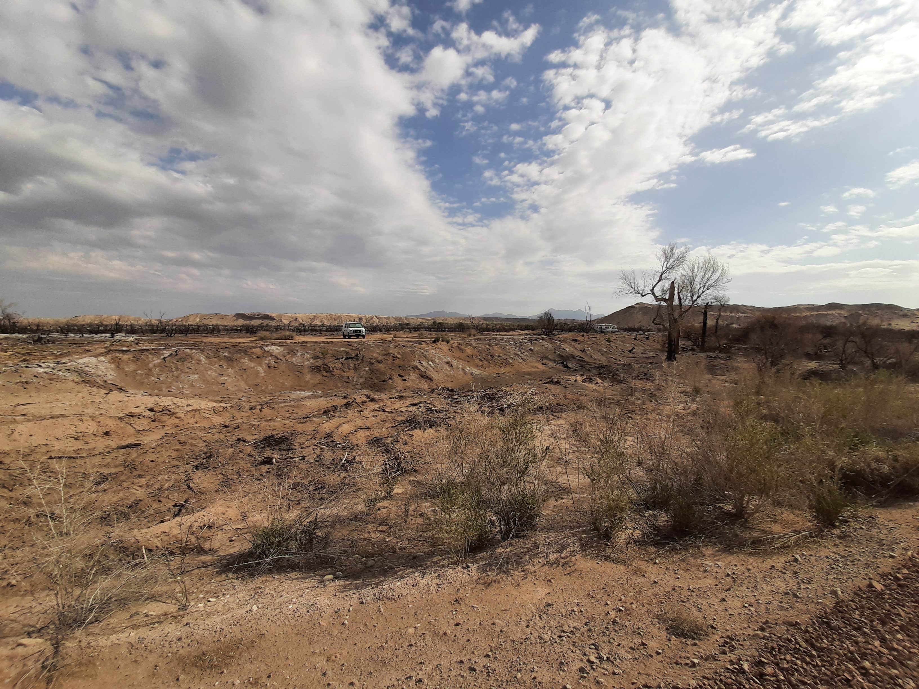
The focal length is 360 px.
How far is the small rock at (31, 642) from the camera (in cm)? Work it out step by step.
Edges: (16, 642), (46, 642)
Actual span ≈ 23.7 cm
Span in pixels = 46 - 16 = 30 px
Distance = focal length · actual span / span in pixels = 360 · 23.7 / 30 = 284.4 cm
